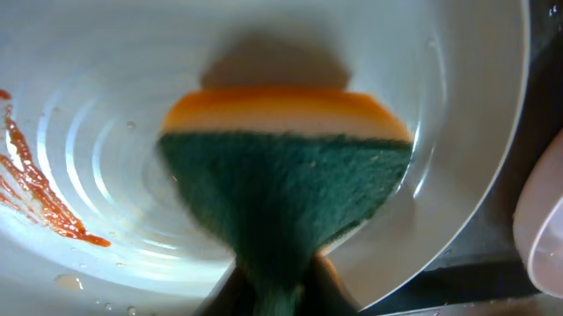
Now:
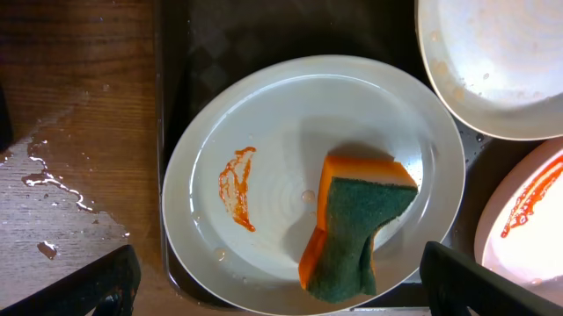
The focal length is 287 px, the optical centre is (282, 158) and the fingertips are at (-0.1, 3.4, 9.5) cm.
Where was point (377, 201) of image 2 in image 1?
[296, 186]
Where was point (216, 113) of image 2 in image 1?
out of view
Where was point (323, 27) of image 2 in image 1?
out of view
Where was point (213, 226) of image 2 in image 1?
[26, 248]
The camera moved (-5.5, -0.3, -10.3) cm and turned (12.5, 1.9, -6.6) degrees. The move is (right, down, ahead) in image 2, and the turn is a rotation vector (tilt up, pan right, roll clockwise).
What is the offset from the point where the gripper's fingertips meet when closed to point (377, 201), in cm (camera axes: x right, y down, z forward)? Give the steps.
In image 1: (296, 186)
Lens distortion: small
Corrected for the turn = (296, 186) rotated by (-12.5, -1.9, 6.6) degrees = (280, 252)
Shift in x = 280 − 377 = -97 px
Pixels from centre = 280 − 282 = -2 px
Depth = (focal length × move right − pixels from centre × move ahead) / shift = (287 × (-5.5) − (-2) × (-10.3)) / (-97) = (-1578.5 − 20.6) / (-97) = -1599.1 / (-97) = 16.5 cm
Right of the camera = (x − centre x) × depth / focal length = (377 − 282) × 16.5 / 287 = 5.5 cm
Down from the camera = (y − centre y) × depth / focal length = (201 − 158) × 16.5 / 287 = 2.5 cm
Offset = (right, down, depth) − fingertips = (5.5, 2.5, 16.5) − (-0.1, 3.4, 9.5) = (5.6, -0.9, 7.0) cm
Between the fingers? no
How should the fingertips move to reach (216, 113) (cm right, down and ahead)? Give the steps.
In image 1: out of view, so can't triangulate
Depth by eye ≈ 16.0 cm
Right of the camera = (x − centre x) × depth / focal length = (216 − 282) × 16.0 / 287 = -3.7 cm
Down from the camera = (y − centre y) × depth / focal length = (113 − 158) × 16.0 / 287 = -2.5 cm
Offset = (right, down, depth) − fingertips = (-3.7, -2.5, 16.0) − (-0.1, 3.4, 9.5) = (-3.6, -5.9, 6.5) cm
Between the fingers? no
